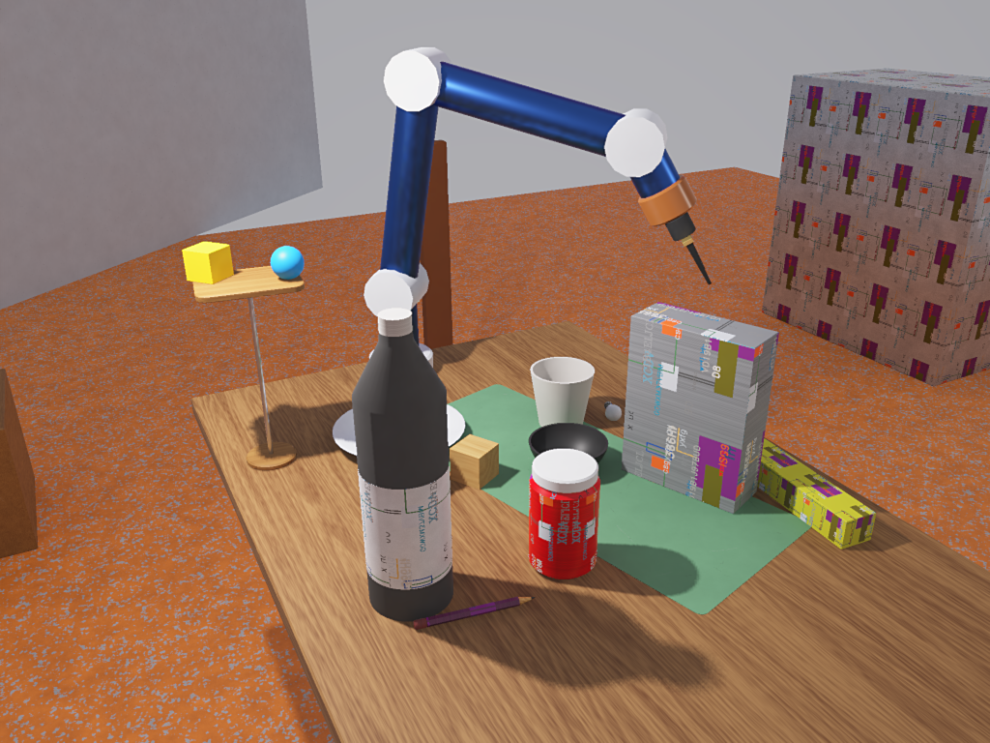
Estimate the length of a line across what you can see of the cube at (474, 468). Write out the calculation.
Physical size ≈ 6.6 cm
Endpoints: (474, 435), (474, 487)
Apparent size = 487 − 435 = 52 px
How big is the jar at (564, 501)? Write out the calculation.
Physical size ≈ 13.6 cm
Endpoints: (564, 449), (564, 579)
Apparent size = 579 − 449 = 130 px
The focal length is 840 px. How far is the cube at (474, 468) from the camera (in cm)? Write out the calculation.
Depth = focal length × physical size / apparent size = 840 × 6.6 / 52 = 106.6 cm
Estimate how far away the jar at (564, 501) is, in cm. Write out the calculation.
Depth = focal length × physical size / apparent size = 840 × 13.6 / 130 = 87.9 cm
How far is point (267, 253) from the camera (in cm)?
481.0
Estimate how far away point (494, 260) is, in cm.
465.8
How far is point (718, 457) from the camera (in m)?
0.994
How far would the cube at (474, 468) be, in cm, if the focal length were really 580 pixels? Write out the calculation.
Depth = focal length × physical size / apparent size = 580 × 6.6 / 52 = 73.6 cm
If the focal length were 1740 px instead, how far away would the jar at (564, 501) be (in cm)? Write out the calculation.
Depth = focal length × physical size / apparent size = 1740 × 13.6 / 130 = 182.0 cm
